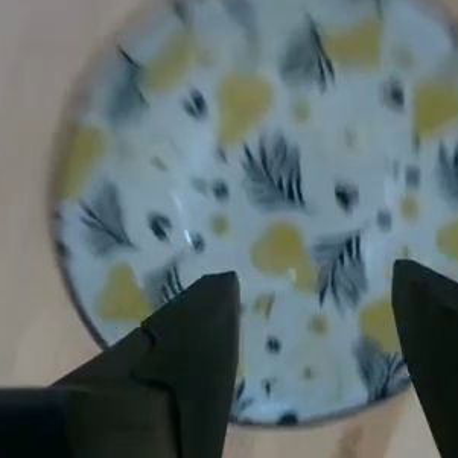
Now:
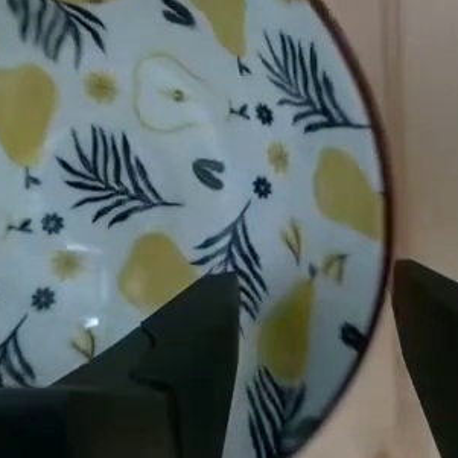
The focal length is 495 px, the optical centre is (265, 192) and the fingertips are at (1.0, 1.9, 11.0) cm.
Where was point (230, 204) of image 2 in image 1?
[352, 223]
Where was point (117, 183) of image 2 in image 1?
[278, 178]
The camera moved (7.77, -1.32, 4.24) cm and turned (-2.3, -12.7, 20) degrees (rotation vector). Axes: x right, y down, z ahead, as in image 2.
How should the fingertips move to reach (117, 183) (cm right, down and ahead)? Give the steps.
In image 1: (278, 178)
Lens distortion: small
Corrected for the turn = (278, 178) rotated by (2.3, 12.7, -20) degrees = (379, 135)
Shift in x = 379 - 117 = 262 px
Pixels from centre = 379 - 265 = 114 px
Depth = (focal length × move right - pixels from centre × move ahead) / shift = (495 × 7.77 - 114 × 4.24) / 262 = (3846.15 - 483.36) / 262 = 3362.79 / 262 = 12.8 cm
Right of the camera = (x - centre x) × depth / focal length = (117 - 265) × 12.8 / 495 = -3.8 cm
Down from the camera = (y - centre y) × depth / focal length = (183 - 192) × 12.8 / 495 = -0.2 cm
From the fingertips = (right, down, depth) - fingertips = (-3.8, -0.2, 12.8) - (1.0, 1.9, 11.0) = (-4.8, -2.1, 1.8) cm
If I closed now, would that point be between the fingertips? no
